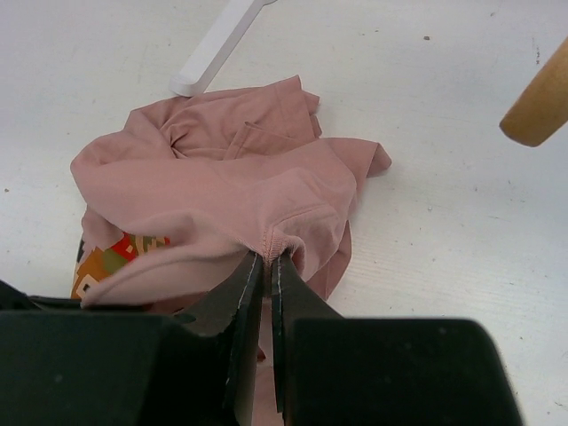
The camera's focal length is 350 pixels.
pixel 60,107 camera depth (cm): 45
pixel 464,20 depth (from camera) (cm): 38
front-most of pixel 310,59, pixel 390,160: pixel 390,160
more remote of pixel 177,142 and pixel 552,280: pixel 177,142
depth at pixel 529,255 (cm): 31
